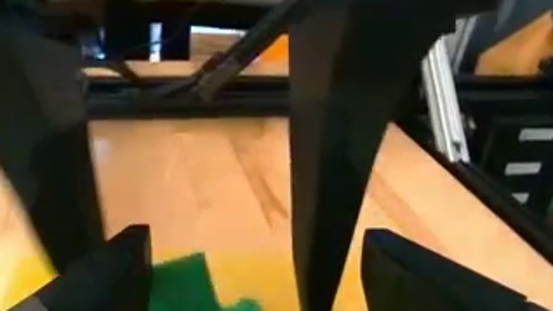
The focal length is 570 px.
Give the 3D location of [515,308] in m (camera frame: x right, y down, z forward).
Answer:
(0.029, 0.019, 0.074)

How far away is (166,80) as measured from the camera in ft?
1.94

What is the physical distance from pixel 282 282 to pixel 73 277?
0.945ft

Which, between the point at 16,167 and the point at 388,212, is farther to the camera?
the point at 388,212

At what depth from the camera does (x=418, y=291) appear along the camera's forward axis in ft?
0.28

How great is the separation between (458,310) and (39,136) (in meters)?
0.08

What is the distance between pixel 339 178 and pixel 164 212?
0.32 metres

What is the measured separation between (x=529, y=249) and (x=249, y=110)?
0.922 feet

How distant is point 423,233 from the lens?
0.44 meters

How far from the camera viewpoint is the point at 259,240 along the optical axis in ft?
1.31

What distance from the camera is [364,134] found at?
11.3 cm

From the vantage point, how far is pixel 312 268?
12.1 cm

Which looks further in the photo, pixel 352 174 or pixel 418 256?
pixel 352 174

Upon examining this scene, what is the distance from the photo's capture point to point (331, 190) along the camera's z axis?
0.378 ft

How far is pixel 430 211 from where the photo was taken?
1.534ft

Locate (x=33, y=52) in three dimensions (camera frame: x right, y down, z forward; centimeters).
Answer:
(-4.7, -2.0, 10.3)

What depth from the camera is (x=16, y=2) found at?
102 mm

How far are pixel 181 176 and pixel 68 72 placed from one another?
34.2 cm

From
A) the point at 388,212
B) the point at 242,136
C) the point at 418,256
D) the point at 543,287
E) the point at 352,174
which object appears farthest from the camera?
the point at 242,136

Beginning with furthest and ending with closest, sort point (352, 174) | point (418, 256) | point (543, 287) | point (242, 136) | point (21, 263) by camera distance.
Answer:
point (242, 136)
point (543, 287)
point (21, 263)
point (352, 174)
point (418, 256)

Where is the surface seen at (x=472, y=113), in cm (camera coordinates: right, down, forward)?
(21.3, -4.7, 66.0)

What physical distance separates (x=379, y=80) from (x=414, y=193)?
396mm
